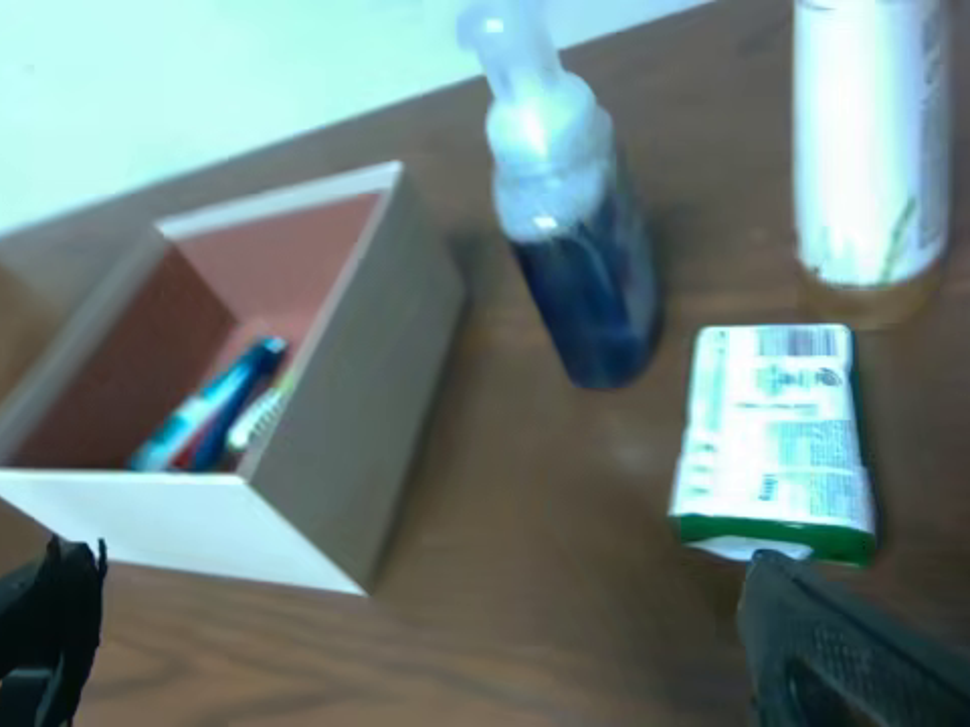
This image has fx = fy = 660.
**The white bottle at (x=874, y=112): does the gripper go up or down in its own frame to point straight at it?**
up

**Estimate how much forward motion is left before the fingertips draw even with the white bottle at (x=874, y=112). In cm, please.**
14.6 cm

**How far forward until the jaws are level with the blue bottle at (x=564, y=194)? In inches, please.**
6.6 in

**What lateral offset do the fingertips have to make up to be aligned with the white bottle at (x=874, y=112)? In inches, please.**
right 5.6 in

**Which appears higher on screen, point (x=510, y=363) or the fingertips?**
point (x=510, y=363)

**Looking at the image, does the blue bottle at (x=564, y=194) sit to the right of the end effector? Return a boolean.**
true

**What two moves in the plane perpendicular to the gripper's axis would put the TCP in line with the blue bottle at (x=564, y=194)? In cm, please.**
right 5.2 cm, up 2.7 cm

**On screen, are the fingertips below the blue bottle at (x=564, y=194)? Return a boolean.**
true

